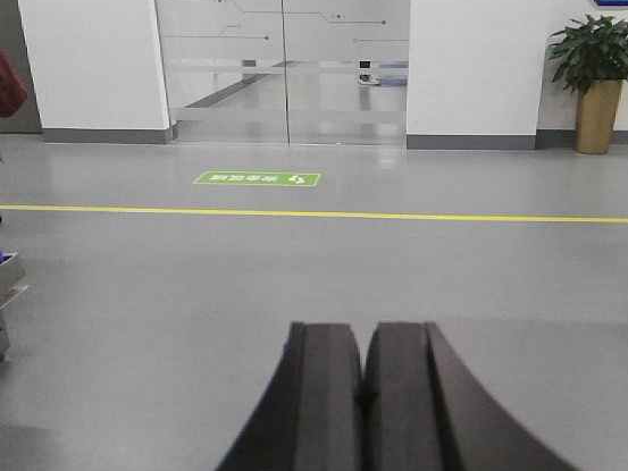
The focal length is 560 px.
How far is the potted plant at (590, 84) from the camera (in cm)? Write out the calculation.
Actual size ≈ 90.2 cm
Edges: (575, 142), (609, 16)
Apparent size = √((609 - 575)² + (142 - 16)²) = 131 px
Distance = focal length · actual size / apparent size = 560 · 90.2 / 131 = 385.6 cm
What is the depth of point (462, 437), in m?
0.086
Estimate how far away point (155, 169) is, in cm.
372.6
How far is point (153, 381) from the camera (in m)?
1.611
